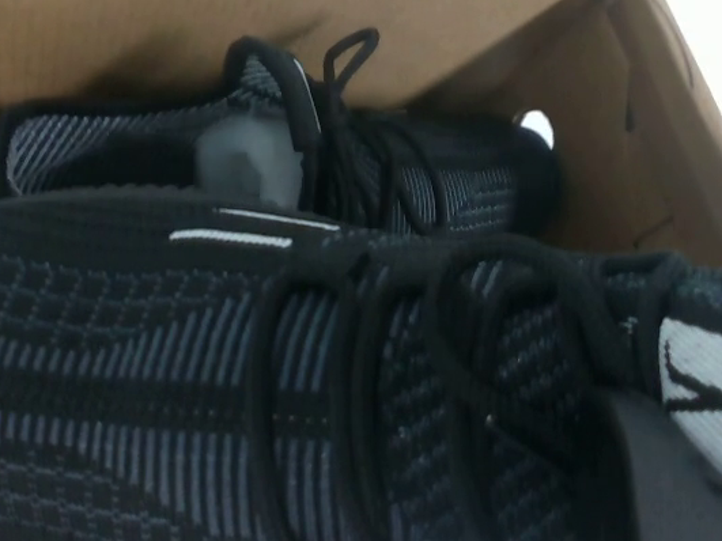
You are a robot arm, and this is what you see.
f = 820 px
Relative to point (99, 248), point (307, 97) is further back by 7.5 cm.
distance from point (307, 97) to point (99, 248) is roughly 9.6 cm
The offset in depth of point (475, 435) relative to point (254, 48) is -12.2 cm.
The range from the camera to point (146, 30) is 26.3 cm.
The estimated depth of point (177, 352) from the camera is 15.0 cm.
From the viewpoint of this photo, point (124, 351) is 15.3 cm away.
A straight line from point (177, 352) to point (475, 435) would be 5.7 cm long.
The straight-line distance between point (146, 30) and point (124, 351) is 14.6 cm.
